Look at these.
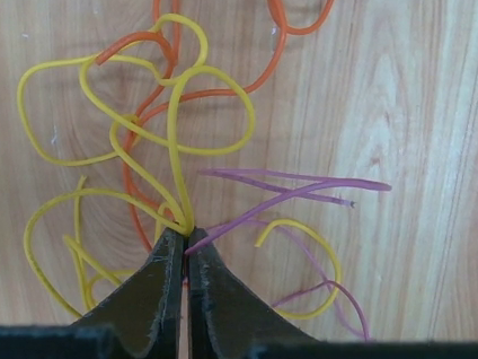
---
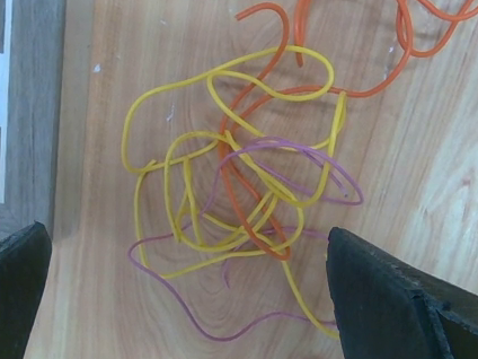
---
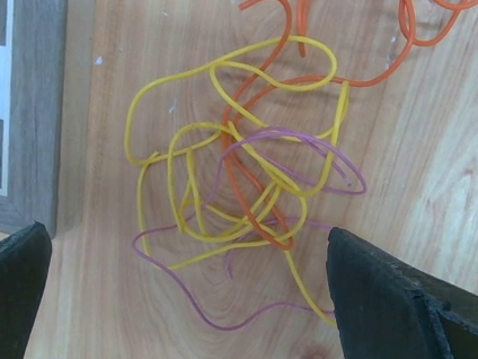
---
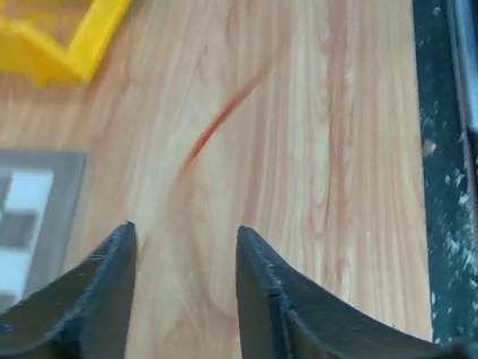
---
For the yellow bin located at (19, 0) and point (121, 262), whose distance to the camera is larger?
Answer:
The yellow bin located at (19, 0).
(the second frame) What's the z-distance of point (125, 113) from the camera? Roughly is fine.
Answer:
~212 mm.
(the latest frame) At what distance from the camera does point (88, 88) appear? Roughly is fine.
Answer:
~434 mm.
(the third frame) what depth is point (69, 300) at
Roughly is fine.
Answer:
~239 mm.
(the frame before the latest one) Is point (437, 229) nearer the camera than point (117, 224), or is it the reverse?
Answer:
Point (437, 229).
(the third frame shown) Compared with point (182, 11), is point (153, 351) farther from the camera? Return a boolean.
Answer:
True
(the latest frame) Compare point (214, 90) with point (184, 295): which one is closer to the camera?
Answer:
Point (184, 295).
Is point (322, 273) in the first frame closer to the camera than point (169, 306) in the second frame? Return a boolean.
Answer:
True
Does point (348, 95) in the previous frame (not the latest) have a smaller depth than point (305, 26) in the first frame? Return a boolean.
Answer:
False
